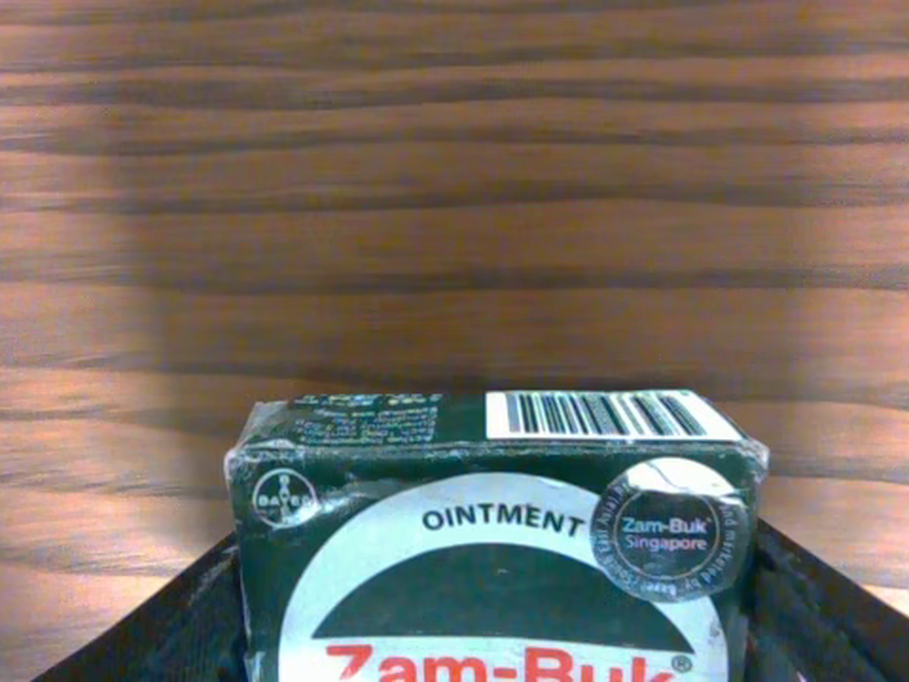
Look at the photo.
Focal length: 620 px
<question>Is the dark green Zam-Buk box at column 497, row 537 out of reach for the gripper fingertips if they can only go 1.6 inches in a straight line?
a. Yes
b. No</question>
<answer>b</answer>
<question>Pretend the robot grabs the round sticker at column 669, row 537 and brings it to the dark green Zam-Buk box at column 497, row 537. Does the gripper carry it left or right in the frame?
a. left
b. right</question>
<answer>a</answer>
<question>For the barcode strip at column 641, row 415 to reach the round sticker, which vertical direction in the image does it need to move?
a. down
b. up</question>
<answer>a</answer>
